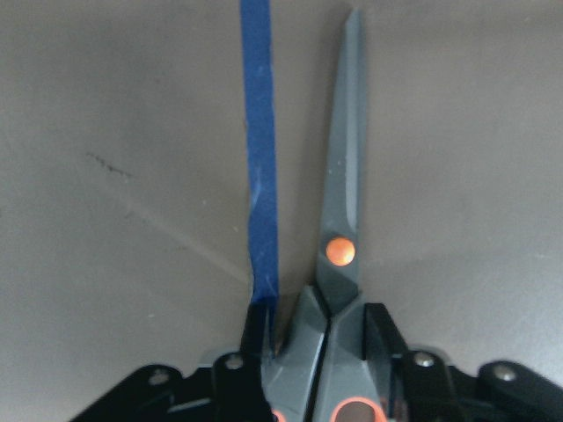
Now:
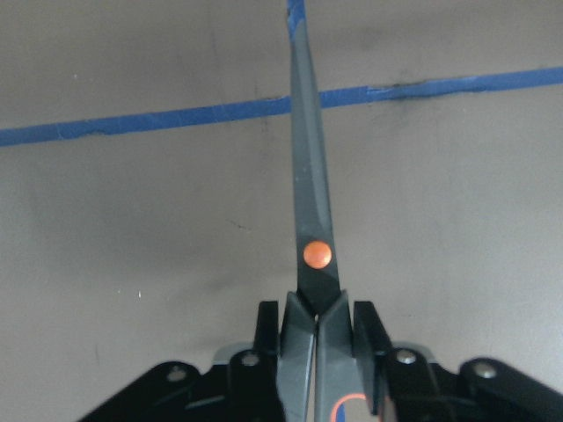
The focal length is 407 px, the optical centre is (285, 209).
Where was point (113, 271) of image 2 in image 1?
out of view
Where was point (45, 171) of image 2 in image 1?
out of view
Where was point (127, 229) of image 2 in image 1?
out of view
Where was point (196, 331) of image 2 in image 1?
[21, 348]
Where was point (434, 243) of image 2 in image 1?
[454, 231]
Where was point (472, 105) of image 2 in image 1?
out of view
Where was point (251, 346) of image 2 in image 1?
on the gripper
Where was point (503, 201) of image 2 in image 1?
out of view
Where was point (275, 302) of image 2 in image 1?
moved
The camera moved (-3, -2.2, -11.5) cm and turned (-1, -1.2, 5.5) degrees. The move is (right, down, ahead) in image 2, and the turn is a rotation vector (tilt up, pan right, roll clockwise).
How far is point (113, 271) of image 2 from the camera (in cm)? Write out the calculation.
Match in image 1: out of view, so can't triangulate
Depth by eye: about 25.5 cm
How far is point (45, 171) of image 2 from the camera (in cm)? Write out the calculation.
Match in image 1: out of view, so can't triangulate
Depth by eye: about 24.4 cm
